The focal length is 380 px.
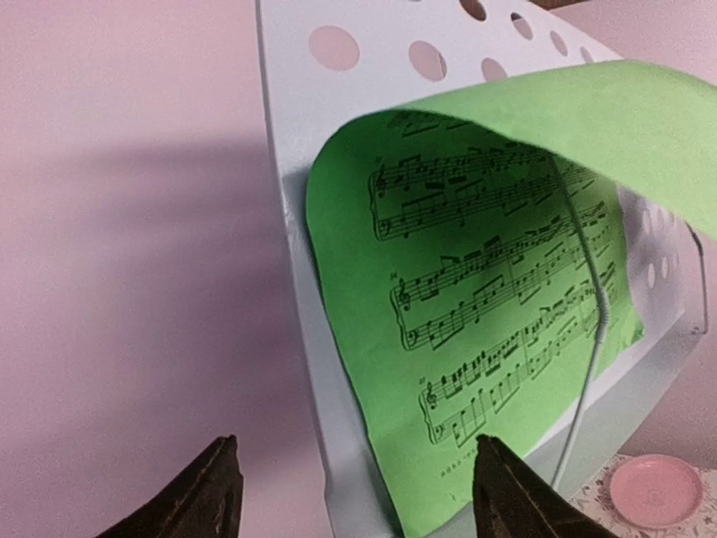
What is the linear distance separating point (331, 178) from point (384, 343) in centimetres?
5.7

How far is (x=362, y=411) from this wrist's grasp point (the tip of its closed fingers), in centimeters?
2.8

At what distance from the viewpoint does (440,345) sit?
0.450 ft

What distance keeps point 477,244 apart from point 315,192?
7.2 cm

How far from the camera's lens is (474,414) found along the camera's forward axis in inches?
5.64

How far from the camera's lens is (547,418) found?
167mm

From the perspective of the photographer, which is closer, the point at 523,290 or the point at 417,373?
the point at 417,373

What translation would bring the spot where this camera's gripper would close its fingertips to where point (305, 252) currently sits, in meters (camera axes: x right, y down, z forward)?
(-0.015, -0.055, 0.021)

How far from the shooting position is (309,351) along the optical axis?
0.376 ft

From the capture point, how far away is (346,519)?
11.6cm

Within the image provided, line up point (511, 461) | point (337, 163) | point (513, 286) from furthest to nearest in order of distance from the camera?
point (513, 286)
point (337, 163)
point (511, 461)

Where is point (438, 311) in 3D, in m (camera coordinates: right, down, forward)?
(0.030, 0.017, 0.137)

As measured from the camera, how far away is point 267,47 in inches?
4.35

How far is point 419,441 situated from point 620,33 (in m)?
0.766

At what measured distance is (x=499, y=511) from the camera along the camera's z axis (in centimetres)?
7.3

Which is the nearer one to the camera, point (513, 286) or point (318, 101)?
point (318, 101)

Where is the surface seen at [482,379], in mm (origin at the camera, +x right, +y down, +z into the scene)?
(52, 47, 147)

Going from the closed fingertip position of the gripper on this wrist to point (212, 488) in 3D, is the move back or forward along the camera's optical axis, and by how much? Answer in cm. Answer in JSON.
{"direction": "back", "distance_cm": 2.1}

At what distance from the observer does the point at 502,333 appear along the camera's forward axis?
153 mm

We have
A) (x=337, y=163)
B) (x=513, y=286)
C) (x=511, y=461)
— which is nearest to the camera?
(x=511, y=461)

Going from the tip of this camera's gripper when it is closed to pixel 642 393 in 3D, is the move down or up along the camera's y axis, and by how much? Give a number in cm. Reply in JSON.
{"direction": "down", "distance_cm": 3.1}

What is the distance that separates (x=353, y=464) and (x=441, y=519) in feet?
0.179

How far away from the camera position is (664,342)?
9.89 inches

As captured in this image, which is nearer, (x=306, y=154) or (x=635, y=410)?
(x=306, y=154)

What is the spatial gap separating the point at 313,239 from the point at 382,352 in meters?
0.045

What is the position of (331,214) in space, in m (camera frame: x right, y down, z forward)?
(-0.007, -0.015, 0.116)

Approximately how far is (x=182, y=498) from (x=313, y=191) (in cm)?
8.8
